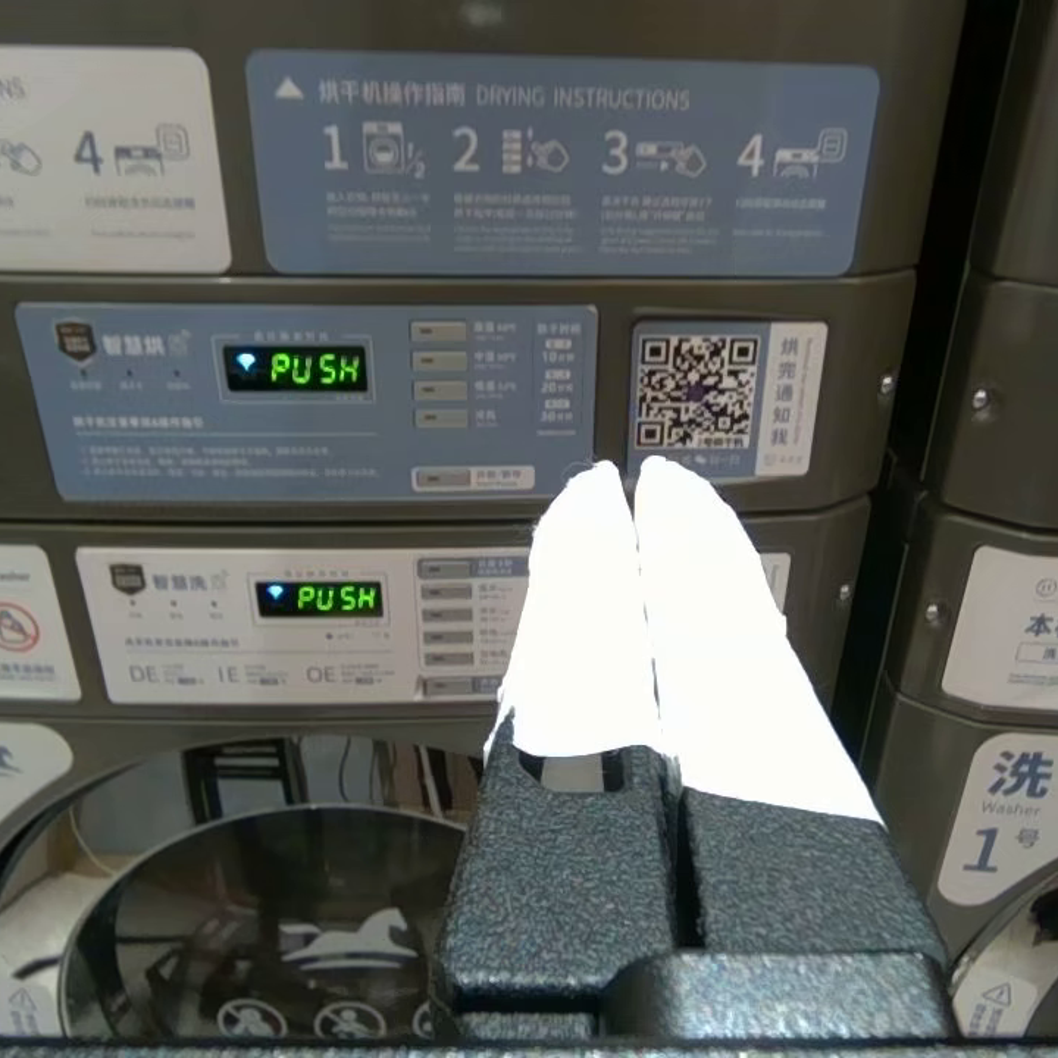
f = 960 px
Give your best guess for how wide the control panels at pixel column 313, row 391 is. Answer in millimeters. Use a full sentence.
The control panels at pixel column 313, row 391 is approximately 101 millimeters in width.
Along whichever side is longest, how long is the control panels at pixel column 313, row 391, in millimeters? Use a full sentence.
Tip to tip, the control panels at pixel column 313, row 391 measures about 280 millimeters.
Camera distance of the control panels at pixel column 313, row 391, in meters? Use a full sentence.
From the lens, the control panels at pixel column 313, row 391 is about 0.479 meters away.
